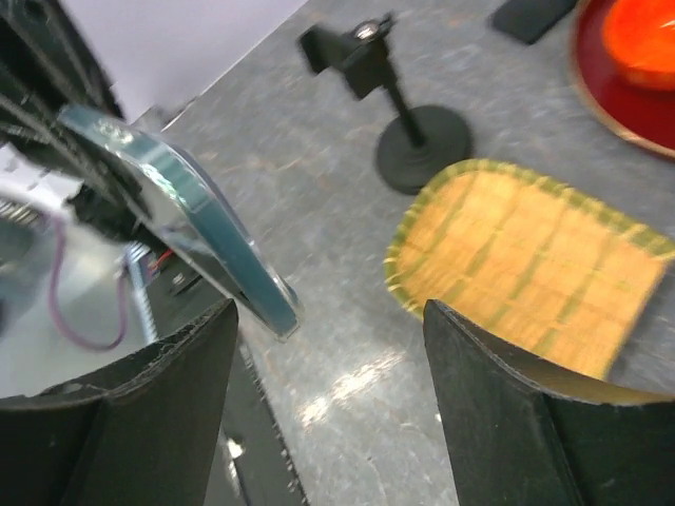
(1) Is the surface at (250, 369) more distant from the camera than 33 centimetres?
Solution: Yes.
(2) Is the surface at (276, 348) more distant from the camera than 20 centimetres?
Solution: Yes.
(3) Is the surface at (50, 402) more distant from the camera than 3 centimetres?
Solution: Yes.
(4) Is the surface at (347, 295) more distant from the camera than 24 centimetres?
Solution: Yes.
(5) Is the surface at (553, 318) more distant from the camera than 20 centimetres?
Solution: Yes.
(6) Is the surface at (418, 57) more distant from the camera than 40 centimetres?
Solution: Yes.
